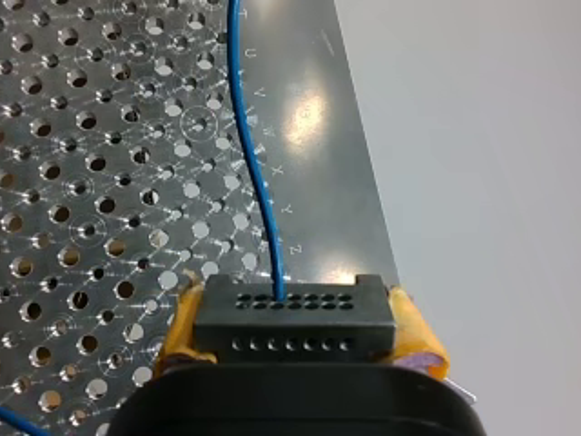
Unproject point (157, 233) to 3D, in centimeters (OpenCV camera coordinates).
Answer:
(-6.3, 0.7, 25.5)

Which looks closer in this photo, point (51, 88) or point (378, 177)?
point (51, 88)

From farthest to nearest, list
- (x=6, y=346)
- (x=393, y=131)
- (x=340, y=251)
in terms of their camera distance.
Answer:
(x=393, y=131) → (x=340, y=251) → (x=6, y=346)

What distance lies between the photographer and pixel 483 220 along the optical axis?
30.6 cm

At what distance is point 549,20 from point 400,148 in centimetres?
12.6

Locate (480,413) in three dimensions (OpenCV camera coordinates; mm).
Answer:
(102, 105, 293)

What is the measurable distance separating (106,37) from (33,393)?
0.17m

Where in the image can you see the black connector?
(293, 315)

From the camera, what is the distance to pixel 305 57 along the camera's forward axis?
11.06 inches

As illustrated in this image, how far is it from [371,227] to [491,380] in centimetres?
10.9

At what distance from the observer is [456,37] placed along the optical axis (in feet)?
1.03

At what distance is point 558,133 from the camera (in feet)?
1.06

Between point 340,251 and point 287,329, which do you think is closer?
point 287,329

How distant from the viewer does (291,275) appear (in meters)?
0.27

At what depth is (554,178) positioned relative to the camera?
1.048 ft

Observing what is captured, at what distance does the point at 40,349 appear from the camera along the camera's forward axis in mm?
239

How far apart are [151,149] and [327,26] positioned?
0.365 feet

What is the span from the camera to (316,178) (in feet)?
0.90
